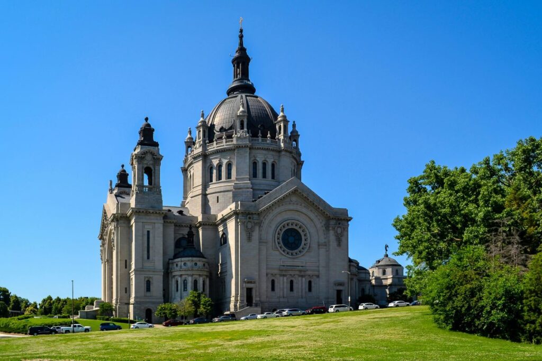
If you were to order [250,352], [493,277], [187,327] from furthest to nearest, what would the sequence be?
[187,327] → [493,277] → [250,352]

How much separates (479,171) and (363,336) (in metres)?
22.7

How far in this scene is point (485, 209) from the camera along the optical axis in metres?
59.4

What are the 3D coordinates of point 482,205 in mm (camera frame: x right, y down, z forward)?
(18127, 2133, 60531)

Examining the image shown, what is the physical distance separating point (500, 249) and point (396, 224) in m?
13.4

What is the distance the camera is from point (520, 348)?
1786 inches

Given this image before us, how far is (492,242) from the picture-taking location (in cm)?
5825

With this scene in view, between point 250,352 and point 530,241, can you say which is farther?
point 530,241

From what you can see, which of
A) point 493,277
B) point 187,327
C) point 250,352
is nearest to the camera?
point 250,352

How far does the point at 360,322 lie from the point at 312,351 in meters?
16.9

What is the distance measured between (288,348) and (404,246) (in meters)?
24.7

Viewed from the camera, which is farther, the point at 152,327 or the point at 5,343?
the point at 152,327

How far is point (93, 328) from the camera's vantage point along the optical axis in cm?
7775

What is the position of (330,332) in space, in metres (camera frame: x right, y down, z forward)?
(4.53, 11.56, 53.72)

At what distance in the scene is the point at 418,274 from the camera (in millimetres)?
64812

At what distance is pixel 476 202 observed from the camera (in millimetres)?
62781

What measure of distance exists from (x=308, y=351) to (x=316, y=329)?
42.2 feet

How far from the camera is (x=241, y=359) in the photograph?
133 feet

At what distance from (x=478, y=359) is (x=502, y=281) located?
1172 centimetres

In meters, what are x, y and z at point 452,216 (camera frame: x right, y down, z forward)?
(16.10, 3.20, 62.72)

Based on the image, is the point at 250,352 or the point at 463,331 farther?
the point at 463,331

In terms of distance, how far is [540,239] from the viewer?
58719 mm

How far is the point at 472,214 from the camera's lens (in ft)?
200
